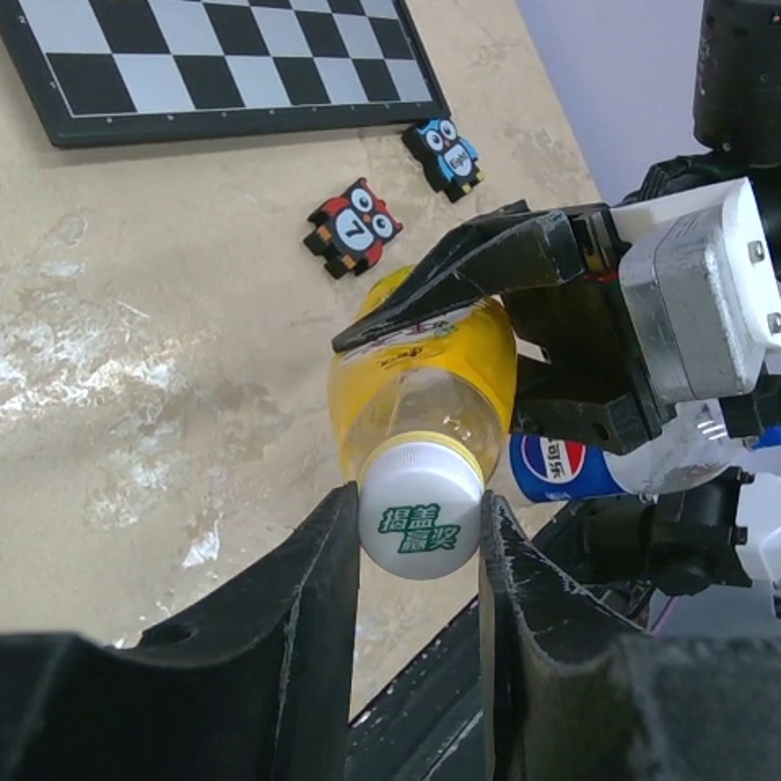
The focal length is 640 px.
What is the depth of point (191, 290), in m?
0.38
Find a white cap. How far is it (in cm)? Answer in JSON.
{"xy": [422, 488], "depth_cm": 14.7}
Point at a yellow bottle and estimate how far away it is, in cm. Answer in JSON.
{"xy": [422, 399], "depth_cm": 18.0}
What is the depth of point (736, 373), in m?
0.16
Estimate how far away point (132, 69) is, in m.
0.36
